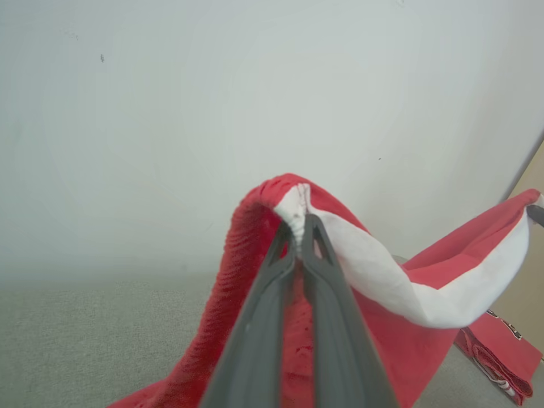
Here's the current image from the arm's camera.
- point (541, 85) z-depth: 27.0 inches
- estimated depth of point (479, 339): 16.3 inches
- which farther point (373, 152) or point (268, 59): Point (373, 152)
